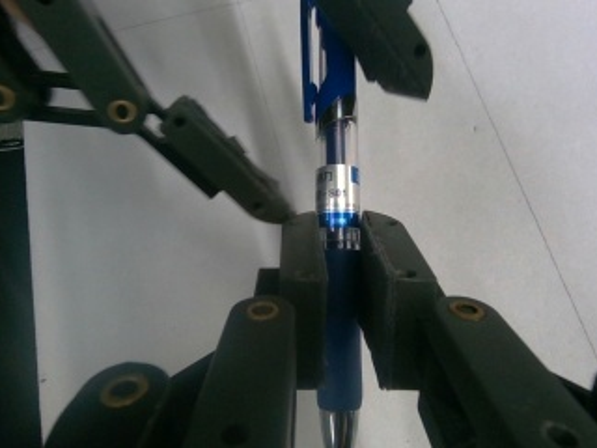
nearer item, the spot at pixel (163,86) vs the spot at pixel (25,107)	the spot at pixel (25,107)
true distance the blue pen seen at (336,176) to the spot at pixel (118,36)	16 cm
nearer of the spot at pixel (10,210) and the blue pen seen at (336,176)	the blue pen seen at (336,176)
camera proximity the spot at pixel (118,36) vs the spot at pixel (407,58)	the spot at pixel (407,58)
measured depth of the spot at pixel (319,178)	9 cm
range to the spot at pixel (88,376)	15 cm
